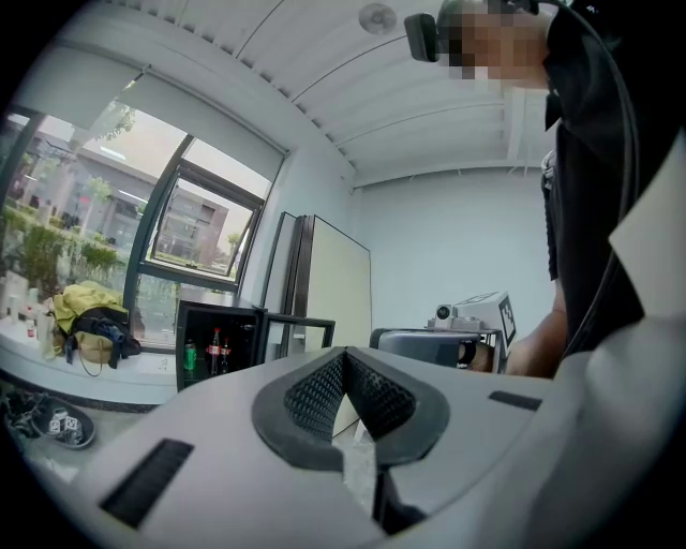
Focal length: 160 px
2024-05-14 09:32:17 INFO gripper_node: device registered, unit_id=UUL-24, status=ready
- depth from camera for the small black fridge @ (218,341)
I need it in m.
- Approximately 0.66 m.
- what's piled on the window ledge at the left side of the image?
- It's a pile of yellow-green and dark fabric items, likely clothes or bags.
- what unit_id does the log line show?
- UUL-24
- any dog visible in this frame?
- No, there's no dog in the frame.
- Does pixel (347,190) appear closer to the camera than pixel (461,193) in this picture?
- no
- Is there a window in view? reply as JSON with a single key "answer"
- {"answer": "yes"}
